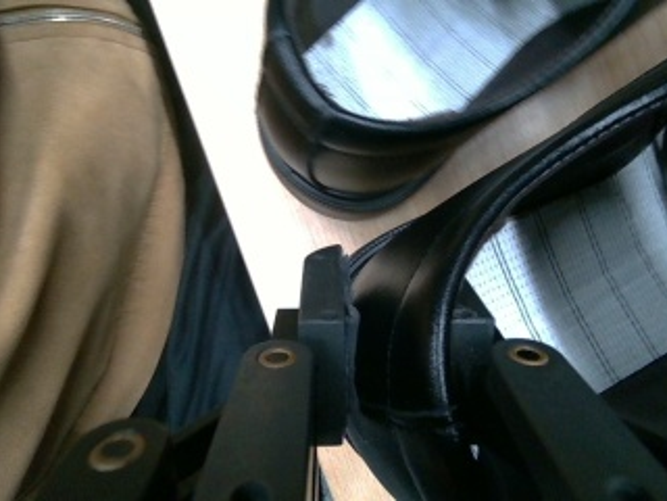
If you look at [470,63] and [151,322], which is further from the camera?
[151,322]

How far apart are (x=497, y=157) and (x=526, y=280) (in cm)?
5.8

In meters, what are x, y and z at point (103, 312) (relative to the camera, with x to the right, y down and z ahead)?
(-0.121, 0.032, 0.237)

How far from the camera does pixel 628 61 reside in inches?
7.94

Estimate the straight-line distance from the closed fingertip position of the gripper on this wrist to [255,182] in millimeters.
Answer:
119

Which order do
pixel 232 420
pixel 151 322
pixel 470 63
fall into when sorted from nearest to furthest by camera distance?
1. pixel 232 420
2. pixel 470 63
3. pixel 151 322

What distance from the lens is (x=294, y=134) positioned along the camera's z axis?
0.132 metres

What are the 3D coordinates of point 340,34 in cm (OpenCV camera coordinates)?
(0.3, -8.8, 18.4)

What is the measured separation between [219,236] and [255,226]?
6.6 cm

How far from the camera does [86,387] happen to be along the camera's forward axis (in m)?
0.236

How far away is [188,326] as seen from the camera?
26.8 cm

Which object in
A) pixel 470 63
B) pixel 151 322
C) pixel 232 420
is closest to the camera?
pixel 232 420

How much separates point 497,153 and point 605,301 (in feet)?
0.279

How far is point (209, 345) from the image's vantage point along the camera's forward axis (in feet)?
0.873

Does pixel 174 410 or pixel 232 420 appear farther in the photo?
pixel 174 410

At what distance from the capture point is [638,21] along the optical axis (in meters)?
0.201

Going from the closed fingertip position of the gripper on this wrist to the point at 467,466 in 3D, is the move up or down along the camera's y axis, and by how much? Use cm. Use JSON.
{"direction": "down", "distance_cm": 2.9}

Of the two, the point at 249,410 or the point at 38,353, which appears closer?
the point at 249,410

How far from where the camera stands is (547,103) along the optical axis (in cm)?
20.5

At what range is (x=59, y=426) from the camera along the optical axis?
22.5 cm

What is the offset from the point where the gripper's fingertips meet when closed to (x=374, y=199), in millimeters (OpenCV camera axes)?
(8, -29, 88)

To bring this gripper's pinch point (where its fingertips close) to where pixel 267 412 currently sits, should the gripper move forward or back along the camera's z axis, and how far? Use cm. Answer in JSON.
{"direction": "back", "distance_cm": 5.2}

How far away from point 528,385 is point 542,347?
12 mm

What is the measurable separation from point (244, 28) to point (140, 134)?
81 mm

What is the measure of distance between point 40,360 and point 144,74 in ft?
0.509

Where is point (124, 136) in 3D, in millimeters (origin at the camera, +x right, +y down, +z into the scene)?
(-109, -59, 235)

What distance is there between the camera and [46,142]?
20.9cm
